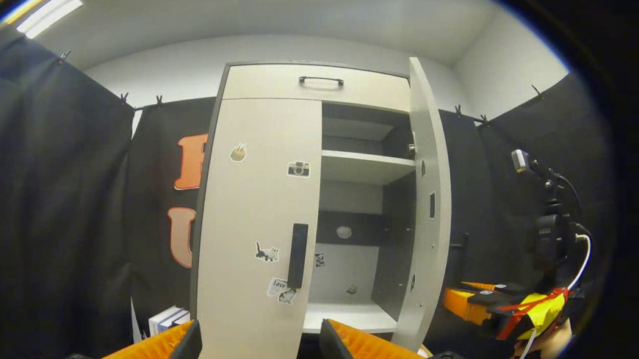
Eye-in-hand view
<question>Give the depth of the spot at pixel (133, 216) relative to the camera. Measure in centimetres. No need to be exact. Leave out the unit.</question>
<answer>91</answer>
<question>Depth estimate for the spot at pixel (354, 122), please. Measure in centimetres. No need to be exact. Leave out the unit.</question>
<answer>70</answer>
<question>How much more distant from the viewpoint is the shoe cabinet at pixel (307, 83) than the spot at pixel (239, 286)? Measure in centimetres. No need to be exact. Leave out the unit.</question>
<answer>16</answer>
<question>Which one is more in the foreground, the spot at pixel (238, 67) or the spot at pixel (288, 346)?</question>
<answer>spot at pixel (288, 346)</answer>
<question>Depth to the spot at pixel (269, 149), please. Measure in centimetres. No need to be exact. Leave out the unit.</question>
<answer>53</answer>
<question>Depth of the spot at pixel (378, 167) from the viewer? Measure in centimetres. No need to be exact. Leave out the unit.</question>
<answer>60</answer>
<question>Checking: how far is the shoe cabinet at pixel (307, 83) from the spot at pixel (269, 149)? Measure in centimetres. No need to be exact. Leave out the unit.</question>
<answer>25</answer>
